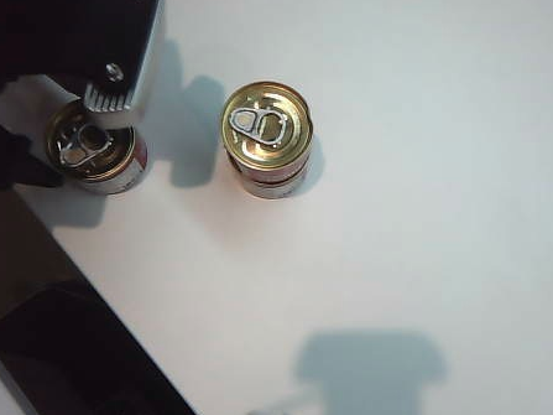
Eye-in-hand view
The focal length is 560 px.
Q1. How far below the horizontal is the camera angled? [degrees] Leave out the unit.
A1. 77

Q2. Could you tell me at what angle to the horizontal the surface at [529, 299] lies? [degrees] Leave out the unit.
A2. 0

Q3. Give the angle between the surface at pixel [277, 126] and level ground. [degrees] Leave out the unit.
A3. 13

